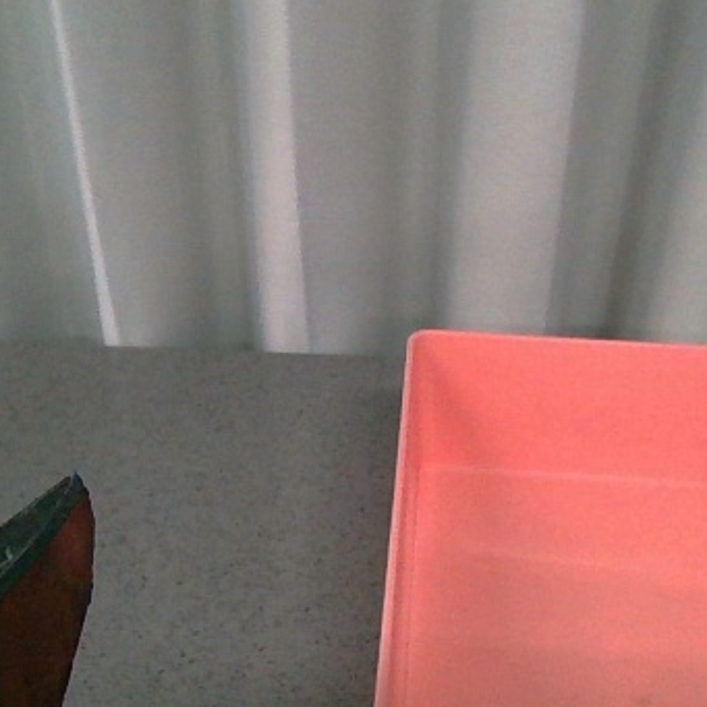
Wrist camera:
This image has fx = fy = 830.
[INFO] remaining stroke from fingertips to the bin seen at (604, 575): 26 centimetres.
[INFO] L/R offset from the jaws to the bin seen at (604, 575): 14 centimetres right.
